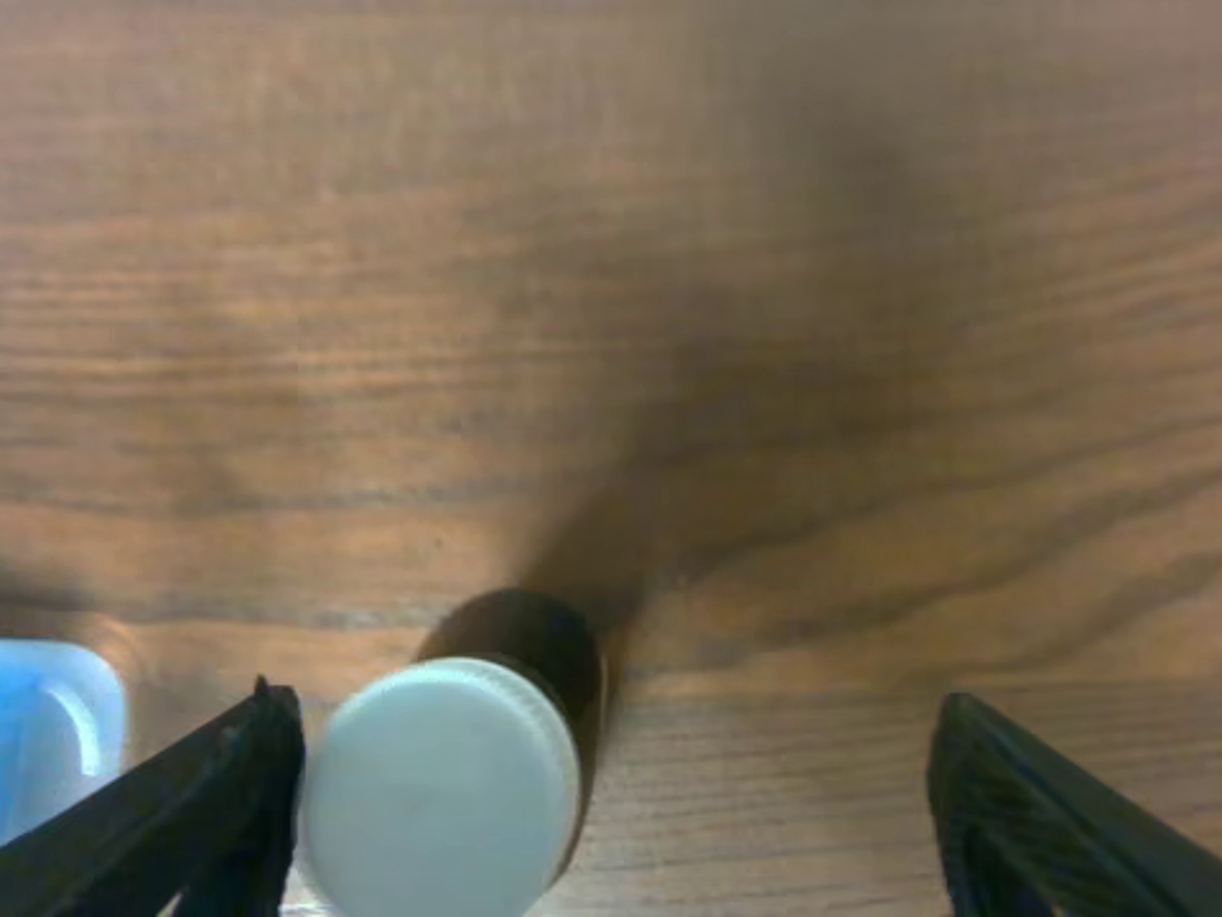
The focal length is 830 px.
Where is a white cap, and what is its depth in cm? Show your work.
Position in the image: (439, 790)
Endpoints: (304, 787), (579, 787)
Span in pixels = 579 - 304 = 275 px
Real span ~ 3.0 cm
Distance from the camera = focal length * real span / span in pixels = 830 * 3.0 / 275 = 9.1 cm
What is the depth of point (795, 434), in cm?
20.9
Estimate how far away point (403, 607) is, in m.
0.201
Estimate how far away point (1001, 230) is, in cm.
22.1
